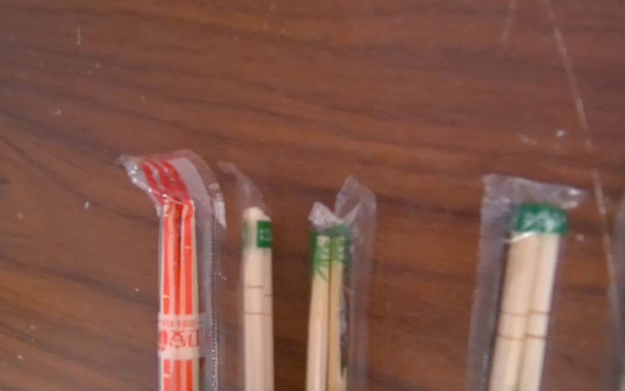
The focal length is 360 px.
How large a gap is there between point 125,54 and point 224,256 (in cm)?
6.2

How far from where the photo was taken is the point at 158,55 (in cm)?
10.6

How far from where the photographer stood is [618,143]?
9.8 centimetres

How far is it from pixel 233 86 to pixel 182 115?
0.053 ft

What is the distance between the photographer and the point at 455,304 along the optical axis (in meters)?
0.09

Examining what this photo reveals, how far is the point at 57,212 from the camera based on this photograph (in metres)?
0.10

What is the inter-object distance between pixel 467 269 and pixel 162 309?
0.08 metres

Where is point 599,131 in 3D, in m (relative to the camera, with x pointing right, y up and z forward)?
(0.063, 0.012, 0.098)

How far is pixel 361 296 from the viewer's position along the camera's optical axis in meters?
0.10

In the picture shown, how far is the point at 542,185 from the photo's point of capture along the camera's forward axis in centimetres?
9.7

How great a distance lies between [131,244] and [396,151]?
76 millimetres

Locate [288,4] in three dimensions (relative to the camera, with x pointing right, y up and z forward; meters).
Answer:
(-0.007, 0.045, 0.106)

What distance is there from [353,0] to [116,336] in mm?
107

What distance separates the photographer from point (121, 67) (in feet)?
0.35

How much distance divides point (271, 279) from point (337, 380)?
3.0 centimetres

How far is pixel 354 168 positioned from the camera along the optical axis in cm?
10.0

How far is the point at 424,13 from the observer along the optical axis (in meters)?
0.10

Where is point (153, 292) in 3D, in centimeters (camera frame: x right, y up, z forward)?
(-4.6, -2.6, 9.7)
